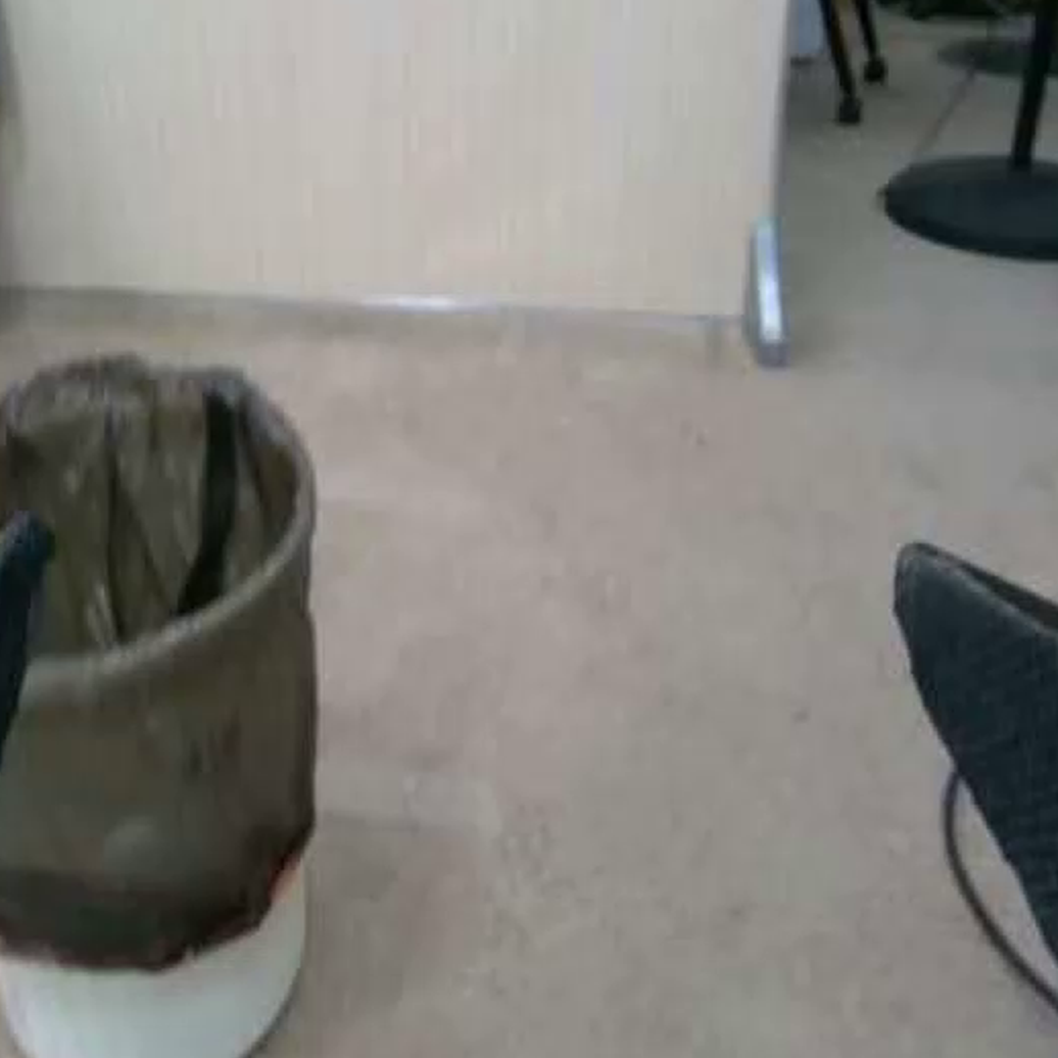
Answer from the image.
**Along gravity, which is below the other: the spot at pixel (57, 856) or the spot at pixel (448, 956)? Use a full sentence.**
The one that's lower is the spot at pixel (448, 956).

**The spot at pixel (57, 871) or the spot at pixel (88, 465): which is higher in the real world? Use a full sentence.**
The one that's higher is the spot at pixel (88, 465).

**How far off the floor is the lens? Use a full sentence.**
The lens's height over the floor is 0.479 meters.

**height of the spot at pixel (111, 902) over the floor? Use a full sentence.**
Measured up from the floor, the spot at pixel (111, 902) is at 0.134 meters.

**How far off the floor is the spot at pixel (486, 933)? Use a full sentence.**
The spot at pixel (486, 933) is 0.000 meters above the floor.

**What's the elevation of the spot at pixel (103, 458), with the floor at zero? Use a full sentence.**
Measured up from the floor, the spot at pixel (103, 458) is at 0.219 meters.

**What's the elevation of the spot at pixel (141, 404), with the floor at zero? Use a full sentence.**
Measured up from the floor, the spot at pixel (141, 404) is at 0.245 meters.

